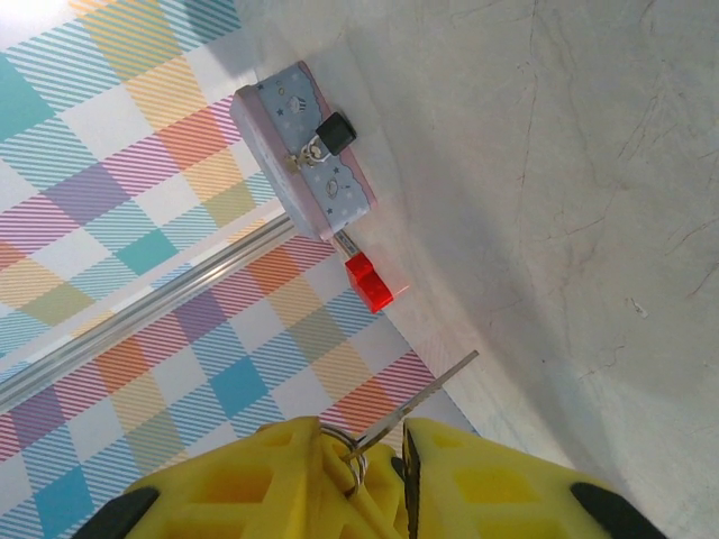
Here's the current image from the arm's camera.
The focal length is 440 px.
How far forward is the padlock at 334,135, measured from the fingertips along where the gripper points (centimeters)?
37.2 cm
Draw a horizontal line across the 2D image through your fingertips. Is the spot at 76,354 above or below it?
above
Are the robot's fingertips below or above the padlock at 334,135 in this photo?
below
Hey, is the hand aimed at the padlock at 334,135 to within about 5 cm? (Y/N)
Y
